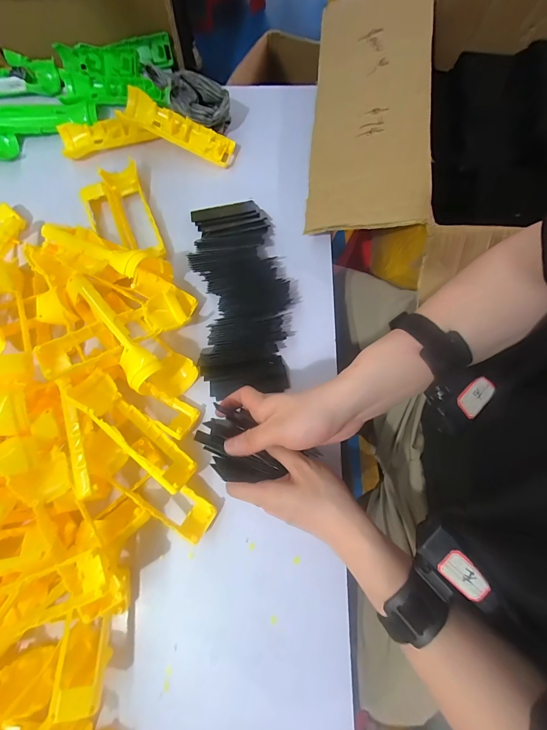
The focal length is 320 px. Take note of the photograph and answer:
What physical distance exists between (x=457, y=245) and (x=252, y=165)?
0.314 metres

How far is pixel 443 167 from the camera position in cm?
51.1

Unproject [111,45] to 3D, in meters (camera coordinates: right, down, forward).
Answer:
(-0.264, -0.518, 0.523)

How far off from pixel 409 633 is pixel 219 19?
215.0cm

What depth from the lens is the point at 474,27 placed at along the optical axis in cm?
51.1

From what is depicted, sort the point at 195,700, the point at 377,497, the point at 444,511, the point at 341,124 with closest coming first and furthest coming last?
the point at 444,511, the point at 195,700, the point at 341,124, the point at 377,497

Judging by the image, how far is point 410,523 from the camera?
15.39 inches

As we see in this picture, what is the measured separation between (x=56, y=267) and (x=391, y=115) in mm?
443

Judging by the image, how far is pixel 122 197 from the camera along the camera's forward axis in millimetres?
464

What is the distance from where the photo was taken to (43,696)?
312 mm

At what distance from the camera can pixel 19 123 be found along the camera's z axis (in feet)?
1.565

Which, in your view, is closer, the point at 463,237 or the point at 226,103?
the point at 463,237

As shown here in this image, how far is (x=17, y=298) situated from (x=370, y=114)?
0.498 meters

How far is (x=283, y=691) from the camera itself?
0.341 meters

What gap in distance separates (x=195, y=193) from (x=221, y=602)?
53.0 centimetres

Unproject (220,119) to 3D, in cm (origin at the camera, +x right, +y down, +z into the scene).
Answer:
(-7.6, -34.9, 45.9)

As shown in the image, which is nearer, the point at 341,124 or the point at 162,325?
the point at 162,325

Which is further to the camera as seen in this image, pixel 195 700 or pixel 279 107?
pixel 279 107

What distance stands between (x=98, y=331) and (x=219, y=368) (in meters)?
0.145

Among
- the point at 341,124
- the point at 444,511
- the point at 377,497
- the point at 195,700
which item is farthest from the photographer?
the point at 377,497

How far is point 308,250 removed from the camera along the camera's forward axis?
448mm

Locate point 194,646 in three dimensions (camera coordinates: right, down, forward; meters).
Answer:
(-0.088, 0.311, 0.357)

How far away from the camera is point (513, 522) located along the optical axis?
0.719 ft
